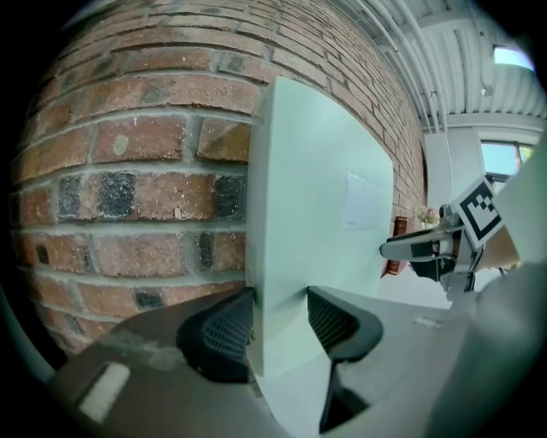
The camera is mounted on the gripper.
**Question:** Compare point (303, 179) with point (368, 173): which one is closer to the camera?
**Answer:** Point (303, 179).

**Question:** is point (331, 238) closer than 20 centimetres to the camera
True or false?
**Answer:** True.

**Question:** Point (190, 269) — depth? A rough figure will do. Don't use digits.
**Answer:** Eleven centimetres.

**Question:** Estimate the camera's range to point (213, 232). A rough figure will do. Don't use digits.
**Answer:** Twelve centimetres.

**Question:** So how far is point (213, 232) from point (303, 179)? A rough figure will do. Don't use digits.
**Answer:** Ten centimetres.

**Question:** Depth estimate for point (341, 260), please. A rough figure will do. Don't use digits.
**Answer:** Eleven centimetres.

